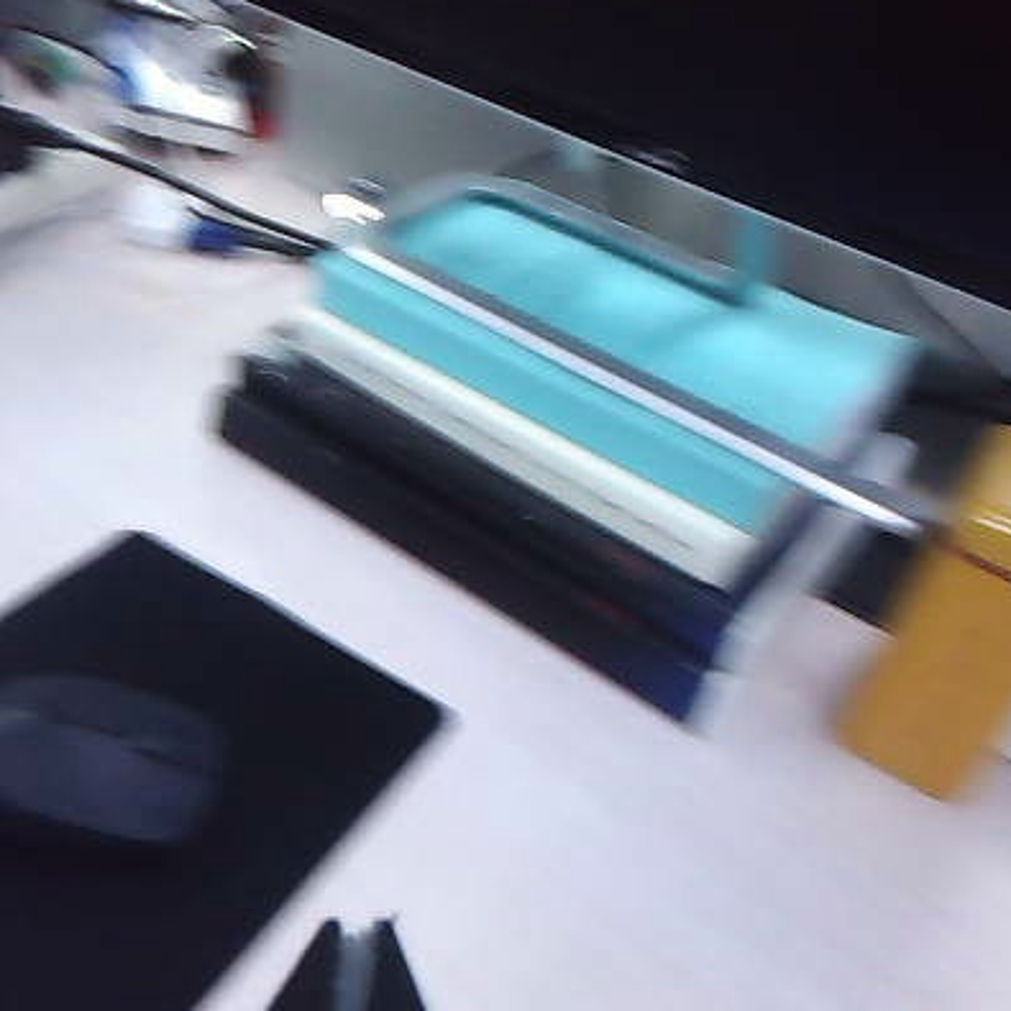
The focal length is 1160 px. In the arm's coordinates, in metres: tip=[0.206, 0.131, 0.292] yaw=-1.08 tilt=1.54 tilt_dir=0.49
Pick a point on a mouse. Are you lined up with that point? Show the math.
Mouse: pixel (70, 761)
Spot straight below the gripper: below the picture
Gap right in the picture ≈ -0.092 m
Gap up in the picture ≈ 0.215 m
Picture right, in the arm's axes = (cos(yaw), sin(yaw)) = (cos(-1.08), sin(-1.08)) = (0.471, -0.882)
Picture up, in the arm's axes = (-sin(yaw), cos(yaw)) = (0.882, 0.471)
Move = gap right · picture right + gap up · picture up = -0.092 · (0.471, -0.882) + 0.215 · (0.882, 0.471) = (0.146, 0.182) m
Target = tip + move = (0.206, 0.131) + (0.146, 0.182) = (0.352, 0.313) m
Length of the move = √(0.146² + 0.182²) = 0.233 m
Lined up (within 0.02 m)? 0.233 ≥ 0.02, so no
